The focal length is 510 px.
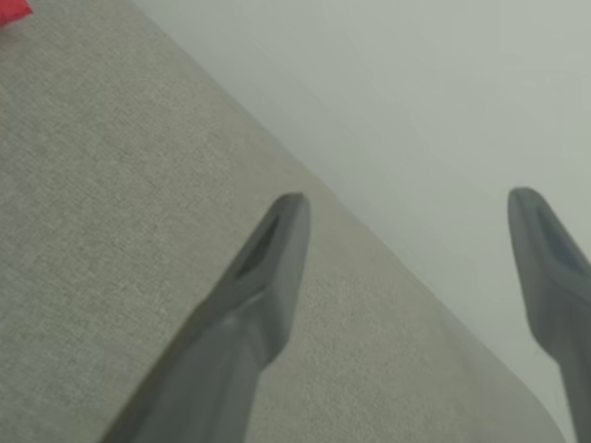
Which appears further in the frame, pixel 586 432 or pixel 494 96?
pixel 494 96

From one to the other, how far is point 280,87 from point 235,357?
585mm

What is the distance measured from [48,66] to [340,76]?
377mm

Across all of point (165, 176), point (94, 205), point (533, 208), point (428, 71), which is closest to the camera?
point (533, 208)

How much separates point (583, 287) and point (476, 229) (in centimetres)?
70.3

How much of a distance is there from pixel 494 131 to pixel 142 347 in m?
0.534

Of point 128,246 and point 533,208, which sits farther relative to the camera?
point 128,246

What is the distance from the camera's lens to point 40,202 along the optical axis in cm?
25.5

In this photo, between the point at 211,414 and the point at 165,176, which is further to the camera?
the point at 165,176

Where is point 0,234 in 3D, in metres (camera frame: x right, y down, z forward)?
(-0.115, 0.004, 0.235)

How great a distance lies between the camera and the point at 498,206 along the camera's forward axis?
2.313ft

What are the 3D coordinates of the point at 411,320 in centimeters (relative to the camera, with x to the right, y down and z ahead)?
(11.0, 9.6, 48.0)

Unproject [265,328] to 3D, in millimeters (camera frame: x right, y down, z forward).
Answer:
(-5, 18, 89)

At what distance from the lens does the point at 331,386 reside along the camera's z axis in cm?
33.4

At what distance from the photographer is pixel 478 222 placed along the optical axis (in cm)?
72.7

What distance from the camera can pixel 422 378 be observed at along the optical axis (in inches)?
16.89

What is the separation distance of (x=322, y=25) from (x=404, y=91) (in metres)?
0.130

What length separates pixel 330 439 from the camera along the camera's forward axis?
311 millimetres

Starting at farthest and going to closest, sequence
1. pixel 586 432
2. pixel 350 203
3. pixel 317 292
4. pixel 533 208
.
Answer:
pixel 350 203
pixel 317 292
pixel 533 208
pixel 586 432

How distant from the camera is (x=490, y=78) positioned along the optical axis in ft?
1.948

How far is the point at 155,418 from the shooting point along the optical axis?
0.073 m

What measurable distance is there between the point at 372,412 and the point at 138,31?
323mm

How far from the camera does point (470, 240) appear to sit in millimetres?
750
